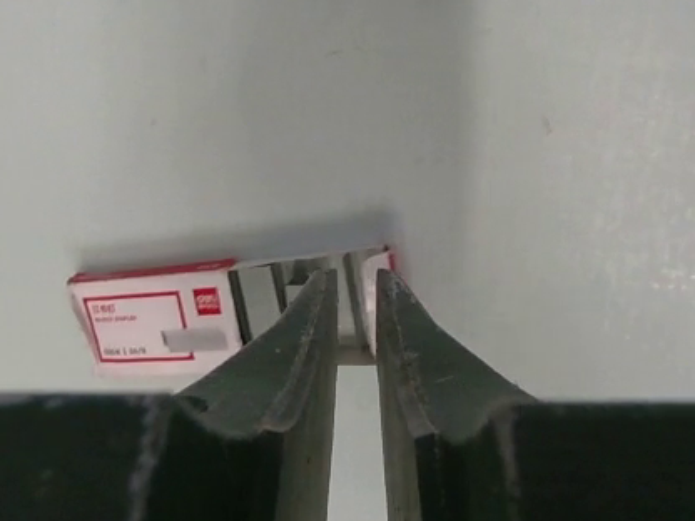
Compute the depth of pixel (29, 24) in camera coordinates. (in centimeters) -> 23.3 centimeters
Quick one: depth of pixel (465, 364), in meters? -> 0.092 meters
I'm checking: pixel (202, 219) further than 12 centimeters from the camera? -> yes
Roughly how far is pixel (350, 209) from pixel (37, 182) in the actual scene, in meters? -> 0.125 meters
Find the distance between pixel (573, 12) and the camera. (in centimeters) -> 18.2 centimeters
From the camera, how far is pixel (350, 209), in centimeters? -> 21.9 centimeters
